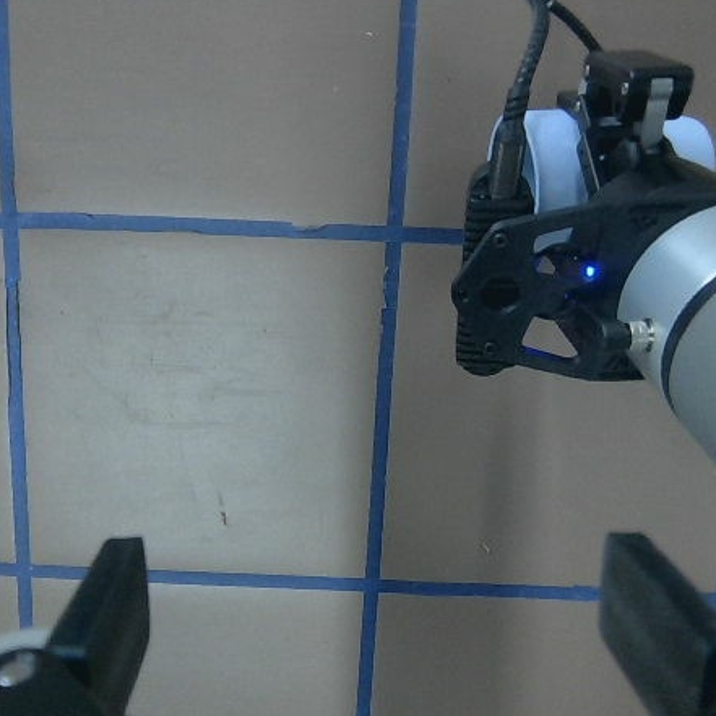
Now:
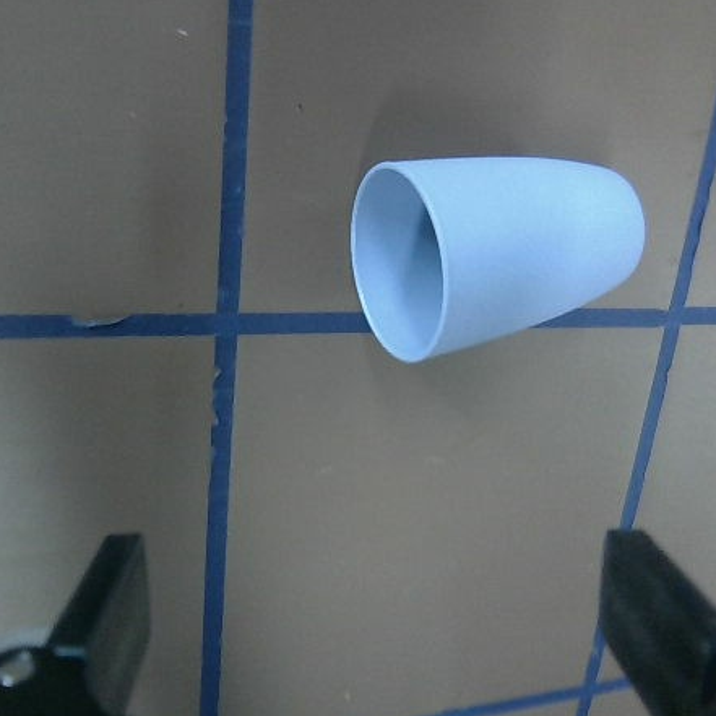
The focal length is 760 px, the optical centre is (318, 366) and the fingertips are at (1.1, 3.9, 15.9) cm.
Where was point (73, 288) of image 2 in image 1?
[295, 204]
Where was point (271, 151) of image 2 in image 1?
[427, 111]
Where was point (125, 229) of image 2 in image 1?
[329, 165]
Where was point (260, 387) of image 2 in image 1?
[417, 282]
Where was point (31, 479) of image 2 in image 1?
[260, 334]
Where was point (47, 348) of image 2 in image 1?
[276, 244]
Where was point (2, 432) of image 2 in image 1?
[244, 299]
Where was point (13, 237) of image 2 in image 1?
[260, 169]
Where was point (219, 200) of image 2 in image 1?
[391, 145]
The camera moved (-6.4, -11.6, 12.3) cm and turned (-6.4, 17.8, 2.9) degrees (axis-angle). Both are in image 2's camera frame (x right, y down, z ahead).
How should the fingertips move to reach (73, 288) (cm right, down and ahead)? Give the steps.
Same point in image 1: (295, 204)
Lens distortion: small
Corrected for the turn = (295, 204) rotated by (6.4, -17.8, -2.9) degrees = (32, 106)
Parallax in y = 106 − 288 = -182 px
Pixels from centre = 106 − 366 = -260 px
Depth = (focal length × move down − pixels from centre × move ahead) / parallax = (760 × (-11.6) − (-260) × 12.3) / (-182) = (-8816 − (-3198)) / (-182) = -5618 / (-182) = 30.9 cm
Right of the camera = (x − centre x) × depth / focal length = (73 − 318) × 30.9 / 760 = -10.0 cm
Down from the camera = (y − centre y) × depth / focal length = (288 − 366) × 30.9 / 760 = -3.2 cm
Offset = (right, down, depth) − fingertips = (-10.0, -3.2, 30.9) − (1.1, 3.9, 15.9) = (-11.1, -7.1, 15.0) cm
If I closed now, would that point be between the fingertips? no
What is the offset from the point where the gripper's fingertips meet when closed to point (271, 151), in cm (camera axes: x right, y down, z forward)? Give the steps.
Same point in image 1: (427, 111)
Lens distortion: small
Corrected for the turn = (427, 111) rotated by (6.4, -17.8, -2.9) degrees = (172, 10)
Parallax in y = 10 − 151 = -141 px
Pixels from centre = 10 − 366 = -356 px
Depth = (focal length × move down − pixels from centre × move ahead) / parallax = (760 × (-11.6) − (-356) × 12.3) / (-141) = (-8816 − (-4378.8)) / (-141) = -4437.2 / (-141) = 31.5 cm
Right of the camera = (x − centre x) × depth / focal length = (271 − 318) × 31.5 / 760 = -1.9 cm
Down from the camera = (y − centre y) × depth / focal length = (151 − 366) × 31.5 / 760 = -8.9 cm
Offset = (right, down, depth) − fingertips = (-1.9, -8.9, 31.5) − (1.1, 3.9, 15.9) = (-3.0, -12.8, 15.6) cm
If I closed now, would that point be between the fingertips? no
